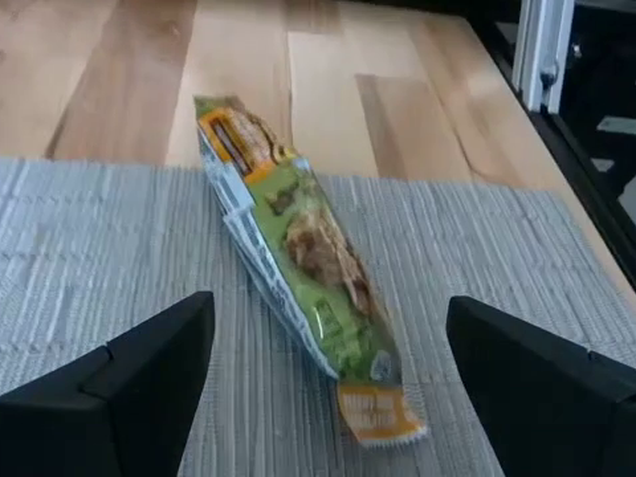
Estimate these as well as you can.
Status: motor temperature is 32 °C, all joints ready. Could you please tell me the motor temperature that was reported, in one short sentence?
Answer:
The reported motor temperature is 32 °C.
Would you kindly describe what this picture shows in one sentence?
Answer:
A wrapped bar in green, orange and pale blue packaging lies on a ribbed grey mat on a wooden table, with two dark gripper fingers in the foreground.
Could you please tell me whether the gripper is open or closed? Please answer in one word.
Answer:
Open
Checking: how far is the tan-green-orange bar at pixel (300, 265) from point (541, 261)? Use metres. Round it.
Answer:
about 0.11 metres
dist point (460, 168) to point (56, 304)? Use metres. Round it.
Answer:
about 0.17 metres
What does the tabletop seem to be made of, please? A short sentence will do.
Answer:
The tabletop seems to be made of wood.
